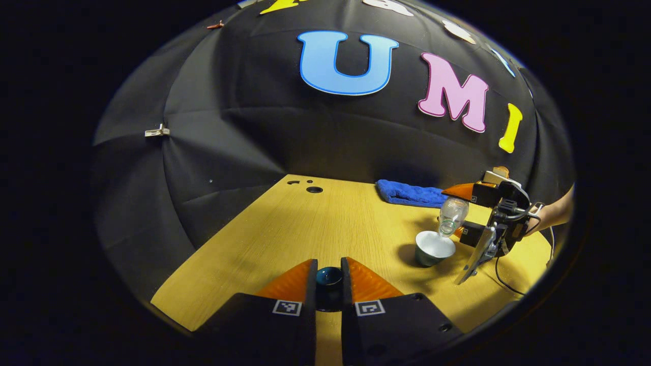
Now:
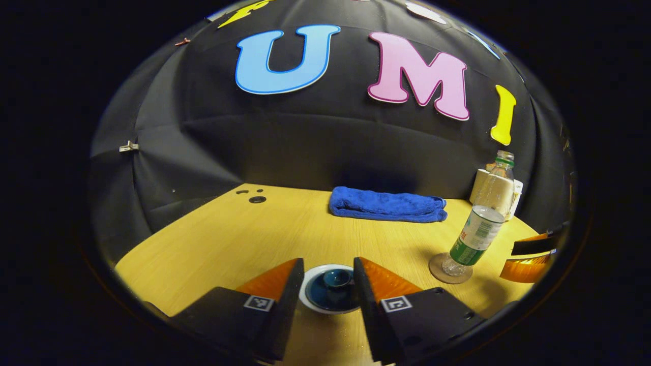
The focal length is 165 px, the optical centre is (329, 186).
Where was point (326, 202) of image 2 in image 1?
[375, 192]
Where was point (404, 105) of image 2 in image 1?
[441, 118]
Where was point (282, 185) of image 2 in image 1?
[327, 177]
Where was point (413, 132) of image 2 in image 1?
[444, 140]
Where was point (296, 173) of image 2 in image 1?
[348, 166]
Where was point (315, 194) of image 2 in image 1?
[361, 186]
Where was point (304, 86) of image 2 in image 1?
[371, 92]
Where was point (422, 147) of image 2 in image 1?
[449, 151]
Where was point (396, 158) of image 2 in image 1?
[430, 159]
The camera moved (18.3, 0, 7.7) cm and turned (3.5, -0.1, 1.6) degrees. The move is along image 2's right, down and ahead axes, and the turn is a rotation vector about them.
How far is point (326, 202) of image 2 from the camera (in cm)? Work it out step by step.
Same point in image 1: (375, 192)
Lens distortion: small
With the camera's turn undone = (375, 192) rotated by (-3.5, 0.1, -1.6) degrees = (376, 201)
Parallax in x = 376 - 326 = 50 px
Pixels from centre = 376 - 329 = 47 px
Depth = (focal length * move right - pixels from centre * move ahead) / parallax = (165 * 18.3 - 47 * 7.7) / 50 = (3019.5 - 361.9) / 50 = 2657.6 / 50 = 53.2 cm
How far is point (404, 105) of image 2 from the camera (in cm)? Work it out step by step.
Same point in image 1: (441, 118)
Lens distortion: too large to triangulate
Depth by eye ≈ 38.7 cm
